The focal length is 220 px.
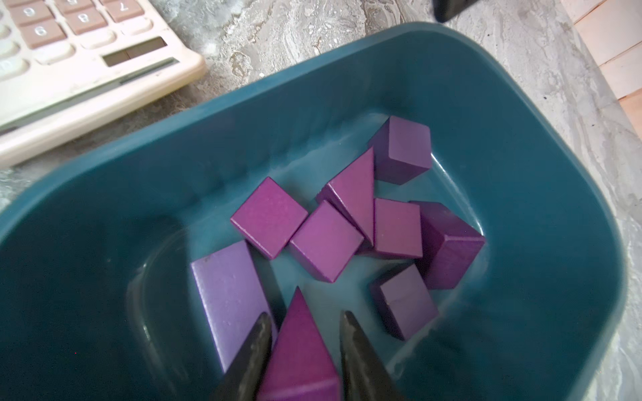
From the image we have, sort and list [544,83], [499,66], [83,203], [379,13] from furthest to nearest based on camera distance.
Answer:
[544,83]
[379,13]
[499,66]
[83,203]

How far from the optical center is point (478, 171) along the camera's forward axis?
16.1cm

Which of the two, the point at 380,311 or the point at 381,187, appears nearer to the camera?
the point at 380,311

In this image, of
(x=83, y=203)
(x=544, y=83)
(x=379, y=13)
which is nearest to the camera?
(x=83, y=203)

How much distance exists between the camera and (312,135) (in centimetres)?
14.7

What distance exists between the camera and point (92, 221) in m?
0.087

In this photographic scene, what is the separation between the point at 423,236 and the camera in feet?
0.455

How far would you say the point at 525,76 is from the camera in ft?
0.778

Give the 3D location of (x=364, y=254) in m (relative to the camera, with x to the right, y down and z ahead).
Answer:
(0.034, 0.032, 0.134)

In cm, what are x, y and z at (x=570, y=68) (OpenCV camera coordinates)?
(30.5, -13.9, 25.9)

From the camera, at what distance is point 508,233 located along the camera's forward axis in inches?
6.11

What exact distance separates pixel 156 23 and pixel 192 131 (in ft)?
0.345

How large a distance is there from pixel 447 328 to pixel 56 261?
0.199 m

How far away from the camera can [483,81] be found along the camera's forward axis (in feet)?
0.444

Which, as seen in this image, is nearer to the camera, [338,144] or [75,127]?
[75,127]

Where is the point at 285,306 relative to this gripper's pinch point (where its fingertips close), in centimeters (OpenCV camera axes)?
(-1.4, 0.8, 3.4)

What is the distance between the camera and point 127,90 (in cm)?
11.6

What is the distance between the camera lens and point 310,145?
0.154m

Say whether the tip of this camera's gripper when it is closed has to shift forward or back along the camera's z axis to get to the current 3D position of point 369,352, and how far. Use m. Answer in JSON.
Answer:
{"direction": "back", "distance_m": 0.025}

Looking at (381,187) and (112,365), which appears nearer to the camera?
(112,365)

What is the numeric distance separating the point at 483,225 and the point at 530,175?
4.4 cm

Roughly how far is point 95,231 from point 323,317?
117mm

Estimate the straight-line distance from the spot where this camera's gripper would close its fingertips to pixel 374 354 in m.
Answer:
0.033

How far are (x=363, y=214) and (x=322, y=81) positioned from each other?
67mm

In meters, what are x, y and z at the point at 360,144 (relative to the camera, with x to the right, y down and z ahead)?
(0.039, -0.037, 0.167)

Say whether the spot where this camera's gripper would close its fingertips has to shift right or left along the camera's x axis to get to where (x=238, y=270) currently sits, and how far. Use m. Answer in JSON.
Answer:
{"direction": "left", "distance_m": 0.036}
